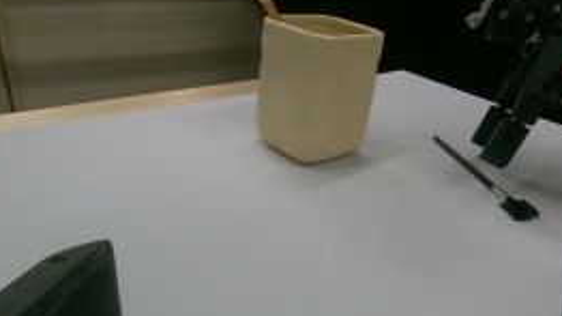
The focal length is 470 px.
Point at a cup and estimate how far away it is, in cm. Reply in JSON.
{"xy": [320, 48], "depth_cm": 35.2}
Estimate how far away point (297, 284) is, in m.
0.276
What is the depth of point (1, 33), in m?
1.270
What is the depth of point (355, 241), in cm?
32.0
